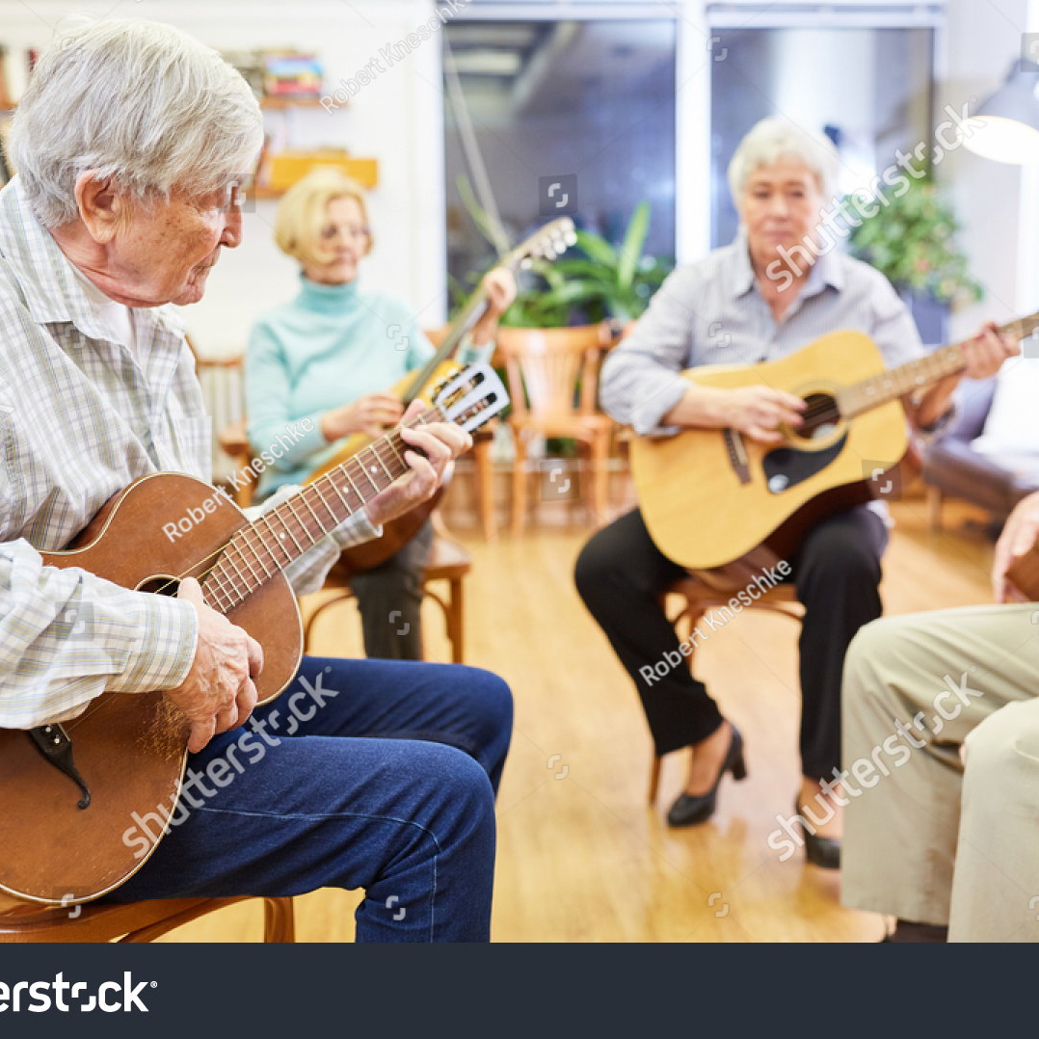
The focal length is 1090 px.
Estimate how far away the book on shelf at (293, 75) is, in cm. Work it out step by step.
Edge pixels: (264, 77), (322, 77)
True span: about 27.7 cm
Apparent span = 322 - 264 = 58 px
Distance from the camera = focal length * true span / apparent span = 1090 * 27.7 / 58 = 520.6 cm
